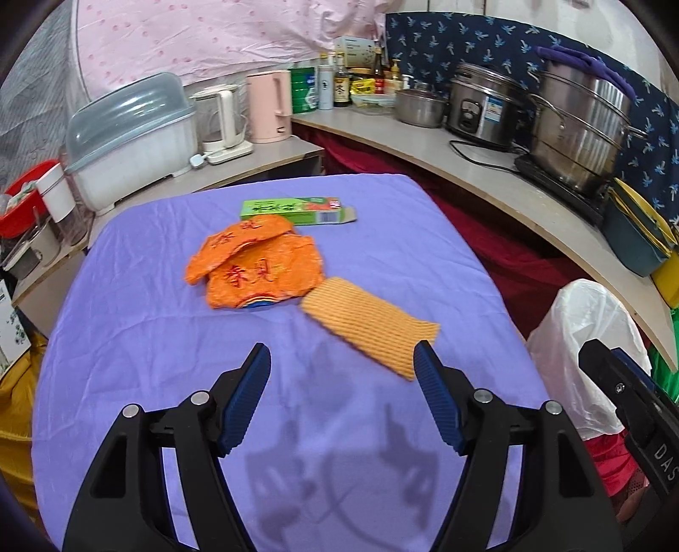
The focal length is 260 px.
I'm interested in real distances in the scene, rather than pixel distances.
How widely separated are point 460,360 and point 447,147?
58.8 cm

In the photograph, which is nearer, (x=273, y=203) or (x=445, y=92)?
(x=273, y=203)

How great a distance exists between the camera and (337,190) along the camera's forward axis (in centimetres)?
45.9

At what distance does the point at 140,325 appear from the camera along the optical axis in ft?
0.800

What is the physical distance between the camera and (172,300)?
0.274 meters

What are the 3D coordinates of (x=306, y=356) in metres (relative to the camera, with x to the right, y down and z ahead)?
(-0.033, 0.077, 0.241)

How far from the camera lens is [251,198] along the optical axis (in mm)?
433

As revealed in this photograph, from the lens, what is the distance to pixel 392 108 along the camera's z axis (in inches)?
31.04

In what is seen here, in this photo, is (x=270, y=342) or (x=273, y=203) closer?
(x=270, y=342)

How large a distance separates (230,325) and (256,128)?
0.715m

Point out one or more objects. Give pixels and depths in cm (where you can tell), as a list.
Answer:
- purple-clothed table (140,331): 23.8 cm
- lidded plastic box (127,140)
- curved counter (488,170): 51.9 cm
- orange foam net sleeve (369,327)
- crumpled orange wrapper (255,268): 28.8 cm
- green carton (297,210): 36.4 cm

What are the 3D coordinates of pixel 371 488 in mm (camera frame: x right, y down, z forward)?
(25, 171, 158)

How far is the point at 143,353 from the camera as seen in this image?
0.219 m

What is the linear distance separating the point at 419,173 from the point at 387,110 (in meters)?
0.386

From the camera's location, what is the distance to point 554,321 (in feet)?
0.831

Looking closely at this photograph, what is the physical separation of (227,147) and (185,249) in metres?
0.458

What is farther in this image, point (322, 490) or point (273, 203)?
point (273, 203)

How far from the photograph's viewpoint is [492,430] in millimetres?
55
